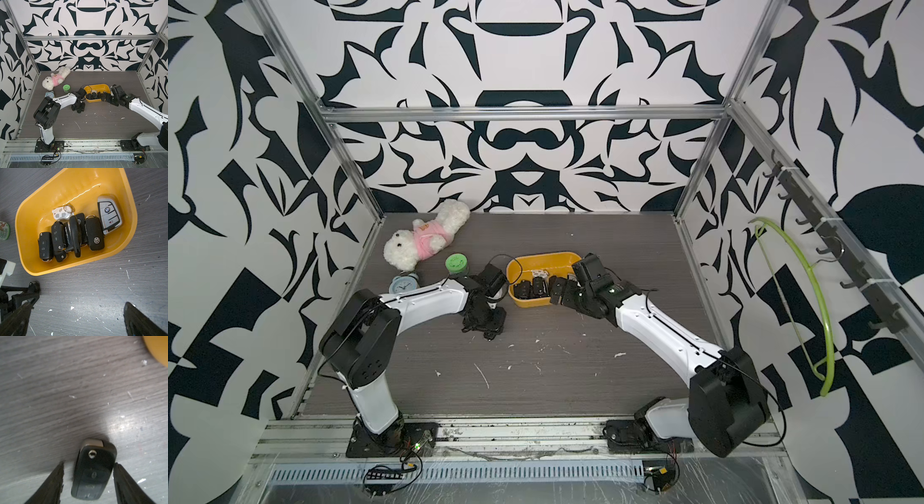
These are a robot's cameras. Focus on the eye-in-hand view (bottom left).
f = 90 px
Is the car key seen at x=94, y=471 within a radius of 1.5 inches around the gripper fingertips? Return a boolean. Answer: true
